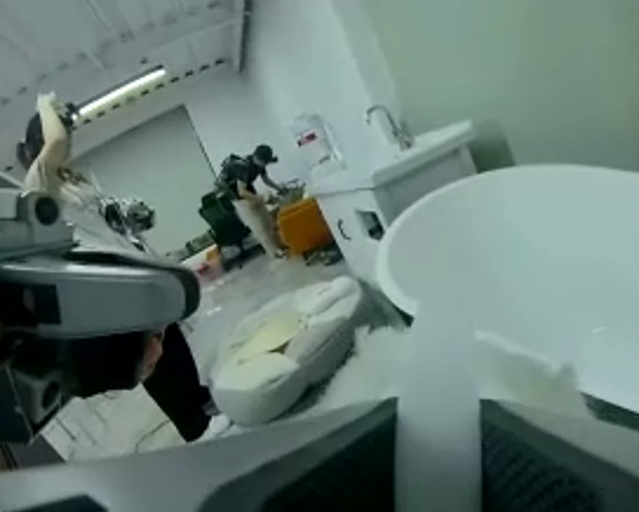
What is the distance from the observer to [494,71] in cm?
105.9

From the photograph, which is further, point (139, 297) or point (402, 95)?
point (402, 95)

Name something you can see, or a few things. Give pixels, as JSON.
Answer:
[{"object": "white handle", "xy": [431, 492]}]

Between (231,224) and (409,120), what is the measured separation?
3672 millimetres

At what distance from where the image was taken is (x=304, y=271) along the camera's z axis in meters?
3.391

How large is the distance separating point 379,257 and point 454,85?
95.9cm

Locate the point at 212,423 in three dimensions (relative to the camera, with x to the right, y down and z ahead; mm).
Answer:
(-528, 774, 1688)

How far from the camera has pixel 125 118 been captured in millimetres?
4671

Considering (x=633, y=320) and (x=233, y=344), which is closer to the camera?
(x=633, y=320)

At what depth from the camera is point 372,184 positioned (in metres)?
1.134

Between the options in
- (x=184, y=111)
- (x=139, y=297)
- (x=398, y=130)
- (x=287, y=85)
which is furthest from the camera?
(x=184, y=111)

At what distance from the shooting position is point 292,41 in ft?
8.209

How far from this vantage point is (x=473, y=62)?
113.6 cm

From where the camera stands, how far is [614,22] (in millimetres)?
572

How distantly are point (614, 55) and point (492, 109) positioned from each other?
0.558 meters

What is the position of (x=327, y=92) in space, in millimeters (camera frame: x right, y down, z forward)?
(9, -1102, 2327)

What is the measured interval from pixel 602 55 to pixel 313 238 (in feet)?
9.264

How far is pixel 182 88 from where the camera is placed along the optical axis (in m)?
4.716
